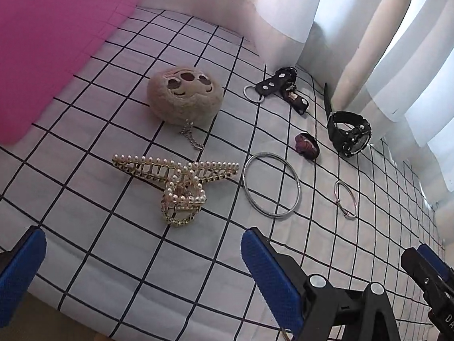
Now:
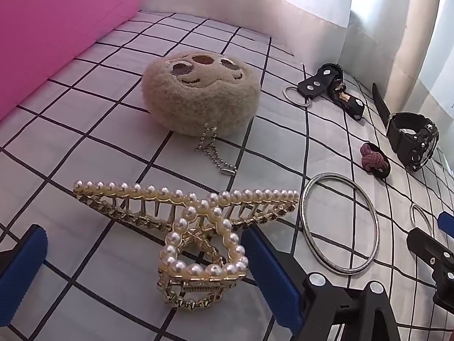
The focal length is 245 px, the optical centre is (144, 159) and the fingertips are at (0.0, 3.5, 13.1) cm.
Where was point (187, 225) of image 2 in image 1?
[176, 179]
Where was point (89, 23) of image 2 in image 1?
[102, 29]
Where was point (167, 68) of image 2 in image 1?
[165, 83]
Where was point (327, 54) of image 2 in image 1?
[286, 59]
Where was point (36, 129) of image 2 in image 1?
[71, 116]
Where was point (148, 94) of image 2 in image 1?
[152, 99]
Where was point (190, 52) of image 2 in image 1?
[179, 69]
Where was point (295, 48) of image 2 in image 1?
[261, 51]
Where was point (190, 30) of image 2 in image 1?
[177, 31]
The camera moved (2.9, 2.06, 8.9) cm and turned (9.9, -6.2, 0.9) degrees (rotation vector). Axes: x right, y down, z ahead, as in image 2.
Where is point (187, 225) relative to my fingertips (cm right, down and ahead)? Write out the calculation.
Match in image 1: (176, 179)
Lens distortion: small
With the camera's turn undone = (176, 179) rotated by (-9.9, 6.2, -0.9) degrees = (206, 223)
Disparity in x = 206 - 187 = 19 px
Pixels from centre = 206 - 144 = 62 px
Depth = (focal length * move right - pixels from centre * move ahead) / disparity = (245 * 2.9 - 62 * 8.9) / 19 = (710.5 - 551.8) / 19 = 158.7 / 19 = 8.4 cm
Right of the camera = (x - centre x) * depth / focal length = (187 - 144) * 8.4 / 245 = 1.5 cm
Down from the camera = (y - centre y) * depth / focal length = (225 - 159) * 8.4 / 245 = 2.3 cm
From the fingertips = (right, down, depth) - fingertips = (1.5, 2.3, 8.4) - (0.0, 3.5, 13.1) = (1.5, -1.2, -4.7) cm
Between the fingers? no
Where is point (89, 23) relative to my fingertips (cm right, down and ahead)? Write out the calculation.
Match in image 1: (102, 29)
Lens distortion: significant, but it mostly cancels in the depth
With the camera's turn undone = (102, 29) rotated by (-9.9, 6.2, -0.9) degrees = (129, 81)
Disparity in y = 81 - 23 = 58 px
Pixels from centre = 81 - 159 = -78 px
Depth = (focal length * move down - pixels from centre * move ahead) / disparity = (245 * 2.06 - (-78) * 8.9) / 58 = (504.7 - (-694.2)) / 58 = 1198.9 / 58 = 20.7 cm
Right of the camera: about -5.3 cm
Down from the camera: about -13.2 cm
From the fingertips = (right, down, depth) - fingertips = (-5.3, -13.2, 20.7) - (0.0, 3.5, 13.1) = (-5.3, -16.7, 7.6) cm
Between the fingers? no
